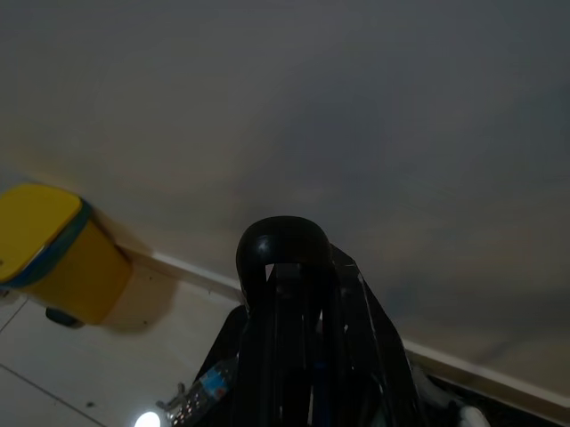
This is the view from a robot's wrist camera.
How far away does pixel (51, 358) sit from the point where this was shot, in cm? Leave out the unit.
81.4
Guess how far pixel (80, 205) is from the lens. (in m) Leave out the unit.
0.726
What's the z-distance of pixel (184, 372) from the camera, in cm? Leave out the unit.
76.2
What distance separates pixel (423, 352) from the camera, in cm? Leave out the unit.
64.2
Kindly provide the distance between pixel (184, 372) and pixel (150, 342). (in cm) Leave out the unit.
11.5
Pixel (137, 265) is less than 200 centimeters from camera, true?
Yep.
